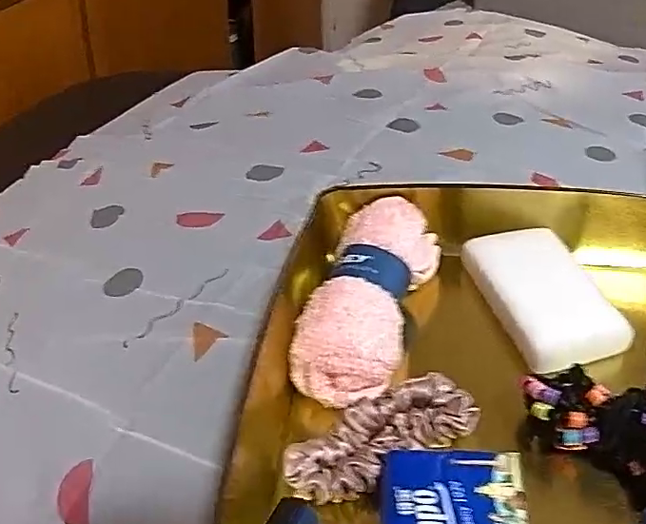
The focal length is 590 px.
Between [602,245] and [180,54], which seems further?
[180,54]

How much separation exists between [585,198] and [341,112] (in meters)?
0.304

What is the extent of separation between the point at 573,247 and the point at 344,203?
14.2 cm

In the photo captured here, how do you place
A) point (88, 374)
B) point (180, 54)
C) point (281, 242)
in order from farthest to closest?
point (180, 54), point (281, 242), point (88, 374)

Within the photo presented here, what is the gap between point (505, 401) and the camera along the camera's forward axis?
26.2 cm

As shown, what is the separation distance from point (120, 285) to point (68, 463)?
13.9 centimetres

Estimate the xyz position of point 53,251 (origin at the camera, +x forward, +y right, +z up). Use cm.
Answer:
(42.6, -21.3, 1.5)

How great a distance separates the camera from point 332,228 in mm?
343

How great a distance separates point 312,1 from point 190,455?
4.651 ft

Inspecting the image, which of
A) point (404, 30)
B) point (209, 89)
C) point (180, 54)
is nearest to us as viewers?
point (209, 89)

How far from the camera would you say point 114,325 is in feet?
1.128

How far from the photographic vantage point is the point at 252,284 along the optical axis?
0.357m

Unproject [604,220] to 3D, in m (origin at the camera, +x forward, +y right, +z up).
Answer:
(0.323, 0.167, 0.029)

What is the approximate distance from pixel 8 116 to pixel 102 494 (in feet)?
2.439

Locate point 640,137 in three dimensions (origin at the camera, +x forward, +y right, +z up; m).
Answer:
(0.497, 0.297, 0.130)

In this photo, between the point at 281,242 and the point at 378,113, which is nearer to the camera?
the point at 281,242

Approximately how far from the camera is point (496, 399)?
0.264 meters

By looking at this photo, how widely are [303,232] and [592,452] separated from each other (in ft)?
0.595

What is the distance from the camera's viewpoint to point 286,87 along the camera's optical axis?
638mm

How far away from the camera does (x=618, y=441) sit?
8.10 inches

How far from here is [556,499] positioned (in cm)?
21.5

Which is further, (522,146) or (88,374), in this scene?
(522,146)

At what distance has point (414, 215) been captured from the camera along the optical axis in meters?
0.329
